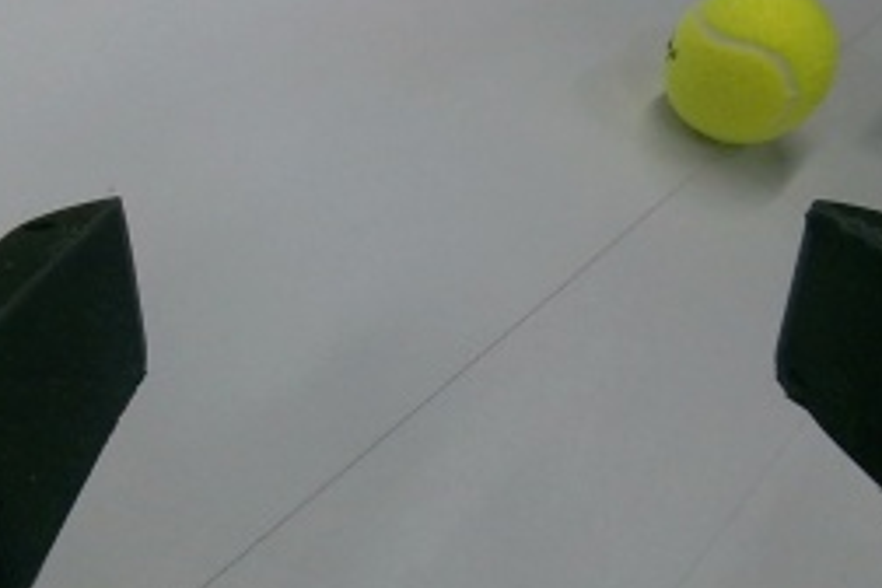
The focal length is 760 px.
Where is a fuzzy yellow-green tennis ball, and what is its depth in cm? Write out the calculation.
Pixel: (750, 57)
Endpoints: (670, 61), (834, 61)
Size in pixels = 834 - 670 = 164 px
Physical size ≈ 6.2 cm
Distance = focal length × physical size / size in pixels = 760 × 6.2 / 164 = 28.7 cm
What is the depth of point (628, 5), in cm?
39.4
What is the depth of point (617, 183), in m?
0.32
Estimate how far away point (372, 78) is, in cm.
33.3
